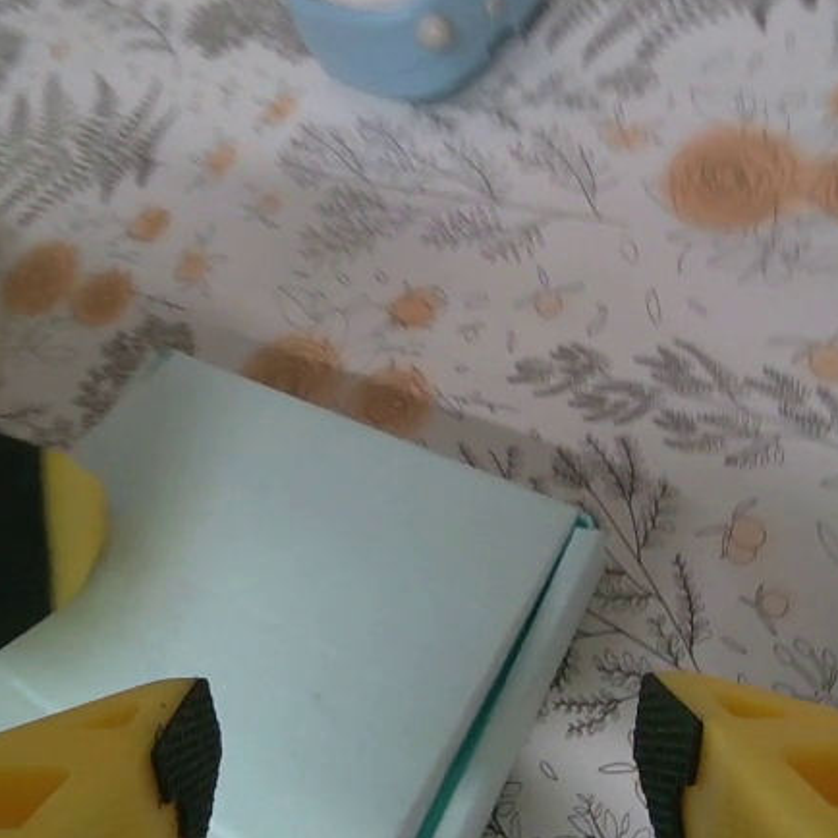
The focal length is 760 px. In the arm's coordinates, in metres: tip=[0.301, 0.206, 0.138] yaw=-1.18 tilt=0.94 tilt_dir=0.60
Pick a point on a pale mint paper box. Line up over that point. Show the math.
Pale mint paper box: pixel (377, 601)
Going straight down, the gripper lands at: (554, 758)
Error right in the picture ~ -0.032 m
Error up in the picture ~ 0.033 m
Picture right, in the arm's axes = (cos(yaw), sin(yaw)) = (cos(-1.18), sin(-1.18)) = (0.381, -0.925)
Picture up, in the arm's axes = (-sin(yaw), cos(yaw)) = (0.925, 0.381)
Move = error right * picture right + error up * picture up = -0.032 * (0.381, -0.925) + 0.033 * (0.925, 0.381) = (0.018, 0.042) m
Goal = tip + move = (0.301, 0.206) + (0.018, 0.042) = (0.319, 0.248) m
Distance to move = sqrt(0.018**2 + 0.042**2) = 0.046 m
Lined up before the move (within 0.02 m)? 0.046 >= 0.02, so no
